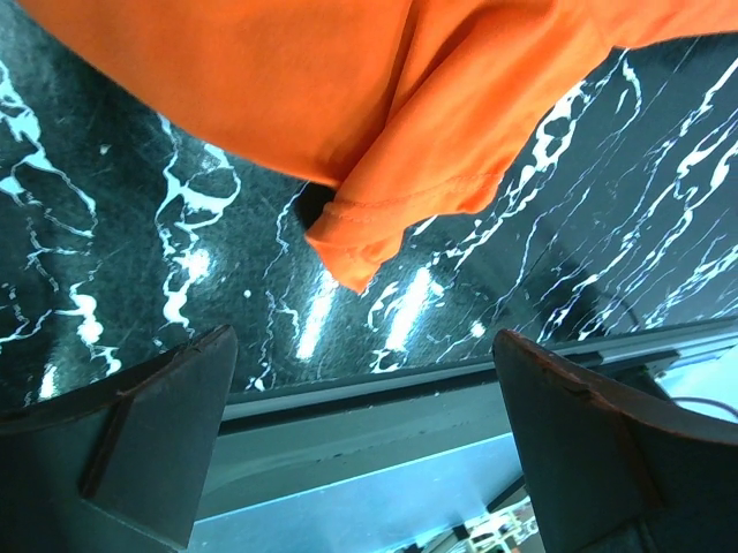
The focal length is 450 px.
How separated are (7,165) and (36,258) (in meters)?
0.036

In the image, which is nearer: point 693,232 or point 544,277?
point 544,277

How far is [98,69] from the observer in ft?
0.372

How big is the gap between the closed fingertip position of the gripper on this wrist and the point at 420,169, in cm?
6.9

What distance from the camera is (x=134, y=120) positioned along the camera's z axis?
0.135 m

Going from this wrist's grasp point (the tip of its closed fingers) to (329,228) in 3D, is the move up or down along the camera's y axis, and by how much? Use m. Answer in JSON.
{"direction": "up", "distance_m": 0.039}

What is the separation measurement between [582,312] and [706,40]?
0.215 meters

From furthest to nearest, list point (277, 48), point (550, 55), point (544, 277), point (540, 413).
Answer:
1. point (544, 277)
2. point (550, 55)
3. point (277, 48)
4. point (540, 413)

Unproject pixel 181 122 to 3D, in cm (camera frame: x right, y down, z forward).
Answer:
(-5.5, -4.6, 13.0)

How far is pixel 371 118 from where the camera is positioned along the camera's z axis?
0.160m

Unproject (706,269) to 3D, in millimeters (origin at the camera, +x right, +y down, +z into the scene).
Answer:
(312, -11, 413)

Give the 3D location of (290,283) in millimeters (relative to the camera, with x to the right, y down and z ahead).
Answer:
(-38, 1, 211)

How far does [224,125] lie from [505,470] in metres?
0.645

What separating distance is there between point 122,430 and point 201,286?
11.5 cm

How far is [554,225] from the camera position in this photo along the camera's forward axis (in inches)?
10.38

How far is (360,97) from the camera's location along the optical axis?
0.504 ft

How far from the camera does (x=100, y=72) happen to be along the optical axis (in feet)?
0.404

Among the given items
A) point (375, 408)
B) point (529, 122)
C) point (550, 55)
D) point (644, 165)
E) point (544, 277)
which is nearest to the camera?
point (550, 55)

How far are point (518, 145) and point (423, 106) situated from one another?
0.062 meters

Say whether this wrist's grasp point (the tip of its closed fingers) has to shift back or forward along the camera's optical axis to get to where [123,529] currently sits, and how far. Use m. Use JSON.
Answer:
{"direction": "back", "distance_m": 0.066}

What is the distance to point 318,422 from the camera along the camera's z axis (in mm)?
316

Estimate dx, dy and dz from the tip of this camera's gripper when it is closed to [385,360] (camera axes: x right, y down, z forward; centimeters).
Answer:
(1.2, 3.3, 14.7)

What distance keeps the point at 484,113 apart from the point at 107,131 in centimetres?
12.9

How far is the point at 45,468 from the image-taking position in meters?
0.063

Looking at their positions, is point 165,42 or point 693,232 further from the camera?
point 693,232

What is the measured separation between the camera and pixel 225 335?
13.9 centimetres

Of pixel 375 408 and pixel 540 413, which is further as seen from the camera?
pixel 375 408
